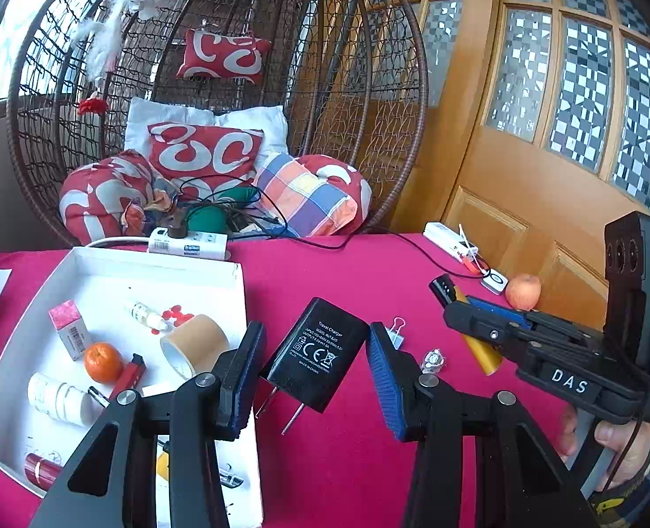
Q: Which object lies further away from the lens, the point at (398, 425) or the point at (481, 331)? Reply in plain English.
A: Between the point at (398, 425) and the point at (481, 331), the greater distance from the camera belongs to the point at (481, 331).
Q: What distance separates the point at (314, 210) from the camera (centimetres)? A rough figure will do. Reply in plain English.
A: From the viewpoint of this photo, the point at (314, 210) is 57 centimeters away.
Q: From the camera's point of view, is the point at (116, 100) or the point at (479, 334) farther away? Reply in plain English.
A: Comparing the point at (479, 334) with the point at (116, 100), the object at greater depth is the point at (116, 100).
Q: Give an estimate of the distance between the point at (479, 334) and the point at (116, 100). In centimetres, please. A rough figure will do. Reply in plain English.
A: Going straight from the point at (479, 334) to the point at (116, 100) covers 99 centimeters.
